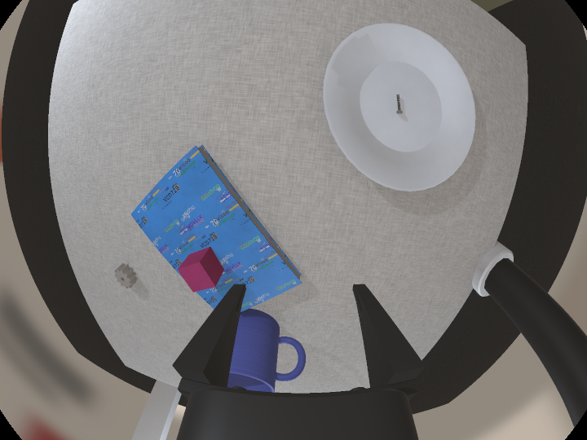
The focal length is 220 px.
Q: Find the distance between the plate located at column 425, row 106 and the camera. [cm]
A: About 17.2 cm
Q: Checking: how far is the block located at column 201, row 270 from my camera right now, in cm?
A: About 19.5 cm
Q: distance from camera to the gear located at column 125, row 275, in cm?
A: About 24.4 cm
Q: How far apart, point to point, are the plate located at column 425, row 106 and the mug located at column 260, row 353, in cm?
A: About 32.0 cm
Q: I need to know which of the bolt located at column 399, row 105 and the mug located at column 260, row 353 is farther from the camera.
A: The mug
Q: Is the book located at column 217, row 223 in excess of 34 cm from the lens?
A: No
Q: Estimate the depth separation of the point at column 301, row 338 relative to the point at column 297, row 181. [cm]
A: About 8.7 cm
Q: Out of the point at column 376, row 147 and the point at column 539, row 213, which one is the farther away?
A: The point at column 539, row 213
